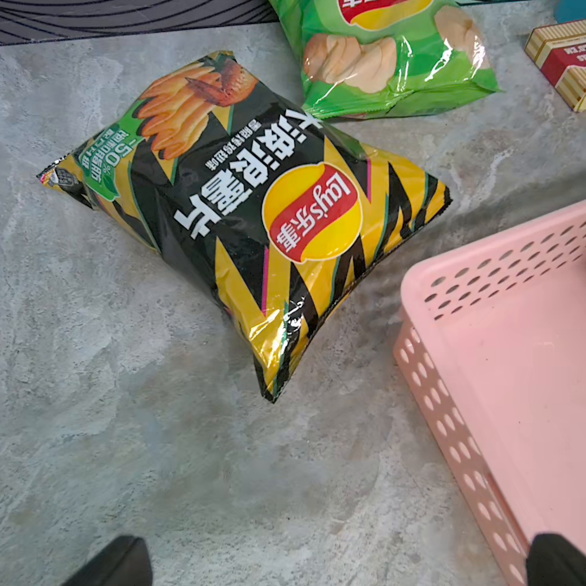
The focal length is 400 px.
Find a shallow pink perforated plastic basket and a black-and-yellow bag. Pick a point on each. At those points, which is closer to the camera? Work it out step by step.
Shallow pink perforated plastic basket: at (582, 449), depth ~ 24.7 cm
Black-and-yellow bag: at (272, 207), depth ~ 22.1 cm
Compare the depths: 22.1 < 24.7
Answer: black-and-yellow bag
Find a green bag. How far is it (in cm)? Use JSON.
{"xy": [389, 47], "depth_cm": 29.0}
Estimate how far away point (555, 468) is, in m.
0.24
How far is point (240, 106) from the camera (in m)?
0.24
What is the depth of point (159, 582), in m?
0.20
